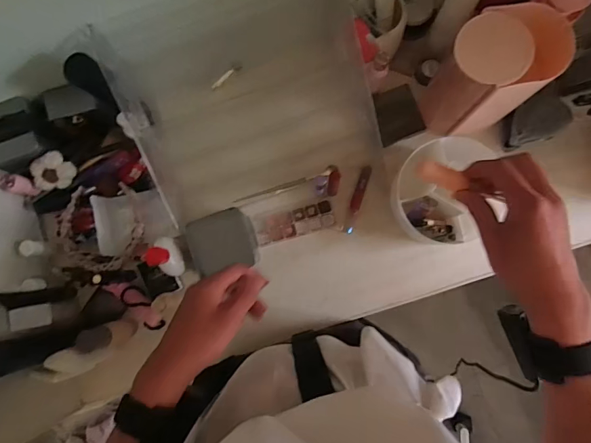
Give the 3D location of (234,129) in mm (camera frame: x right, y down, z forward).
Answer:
(-106, -160, 685)

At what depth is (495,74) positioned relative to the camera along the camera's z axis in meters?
0.45

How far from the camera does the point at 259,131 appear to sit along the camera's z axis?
2.263 feet

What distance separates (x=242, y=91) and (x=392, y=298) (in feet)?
1.37

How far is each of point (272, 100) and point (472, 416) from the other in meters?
1.18

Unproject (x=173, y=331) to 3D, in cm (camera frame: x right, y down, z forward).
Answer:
(-11.7, 10.6, 37.9)

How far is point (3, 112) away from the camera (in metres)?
0.56

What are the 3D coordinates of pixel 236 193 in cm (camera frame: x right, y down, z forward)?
(-10.6, -5.0, 70.4)

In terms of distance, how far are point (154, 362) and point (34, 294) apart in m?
0.29

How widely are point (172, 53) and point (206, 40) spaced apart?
5.6 cm

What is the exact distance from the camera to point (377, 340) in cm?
45.4

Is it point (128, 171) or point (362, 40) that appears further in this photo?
point (128, 171)

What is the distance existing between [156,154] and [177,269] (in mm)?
202

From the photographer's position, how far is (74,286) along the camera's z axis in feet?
2.06

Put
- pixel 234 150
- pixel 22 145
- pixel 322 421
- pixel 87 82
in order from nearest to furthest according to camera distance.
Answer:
pixel 322 421 → pixel 87 82 → pixel 22 145 → pixel 234 150

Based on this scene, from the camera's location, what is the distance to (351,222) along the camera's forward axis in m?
0.62

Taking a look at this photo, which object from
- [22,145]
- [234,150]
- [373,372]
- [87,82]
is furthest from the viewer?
[234,150]

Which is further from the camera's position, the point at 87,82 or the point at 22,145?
the point at 22,145

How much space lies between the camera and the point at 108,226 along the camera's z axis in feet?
1.97

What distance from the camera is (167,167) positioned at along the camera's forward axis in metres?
0.66

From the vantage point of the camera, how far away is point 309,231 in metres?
0.62

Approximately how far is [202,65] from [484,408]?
4.065ft
